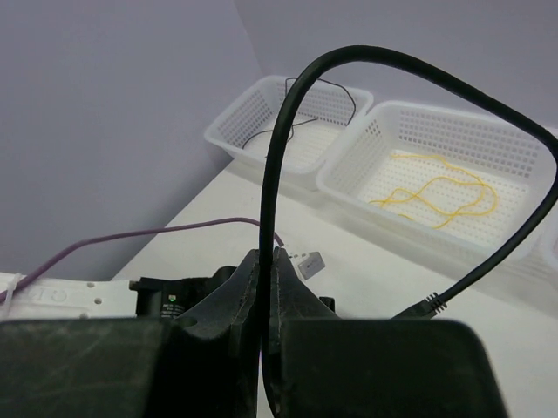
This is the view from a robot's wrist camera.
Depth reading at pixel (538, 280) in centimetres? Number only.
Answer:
50
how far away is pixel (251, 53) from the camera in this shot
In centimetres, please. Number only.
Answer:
88
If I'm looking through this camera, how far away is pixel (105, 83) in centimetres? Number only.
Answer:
66
